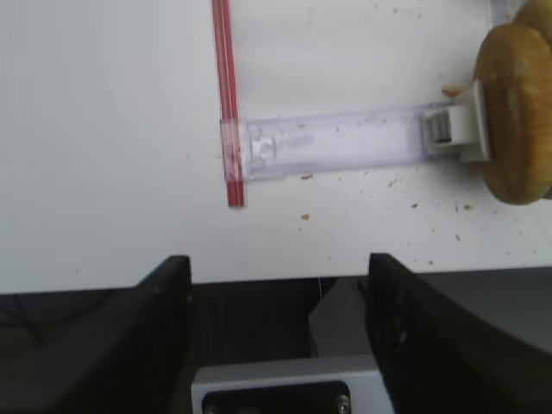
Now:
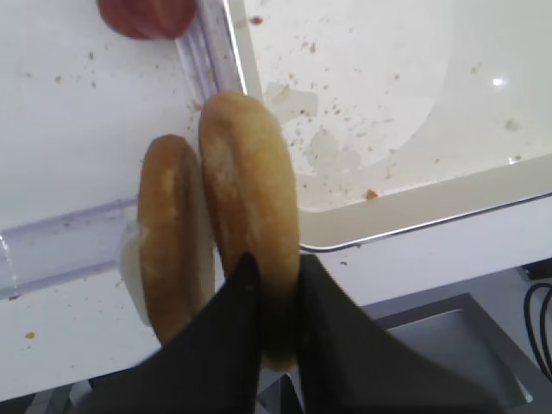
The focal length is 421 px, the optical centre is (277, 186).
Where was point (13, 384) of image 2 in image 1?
[272, 268]
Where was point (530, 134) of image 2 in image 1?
out of view
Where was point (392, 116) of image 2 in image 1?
out of view
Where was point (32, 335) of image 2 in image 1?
[306, 219]
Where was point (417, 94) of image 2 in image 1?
out of view
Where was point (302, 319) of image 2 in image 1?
on the gripper
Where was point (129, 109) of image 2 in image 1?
[443, 31]
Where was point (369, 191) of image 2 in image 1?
out of view
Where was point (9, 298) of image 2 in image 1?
[301, 179]
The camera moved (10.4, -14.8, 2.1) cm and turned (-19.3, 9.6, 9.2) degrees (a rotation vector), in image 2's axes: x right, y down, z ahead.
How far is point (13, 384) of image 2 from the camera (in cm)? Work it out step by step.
In image 1: (272, 268)
Lens distortion: small
Without the rotation = (272, 268) rotated by (19.3, -9.6, -9.2) degrees = (202, 131)
Disparity in y = 131 - 384 = -253 px
Pixels from centre = 131 - 186 = -55 px
Depth = (focal length * move down - pixels from centre * move ahead) / disparity = (421 * (-14.8) - (-55) * 2.1) / (-253) = (-6230.8 - (-115.5)) / (-253) = -6115.3 / (-253) = 24.2 cm
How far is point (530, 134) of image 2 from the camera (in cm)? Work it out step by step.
In image 1: out of view, so can't triangulate
Estimated depth: about 22.7 cm
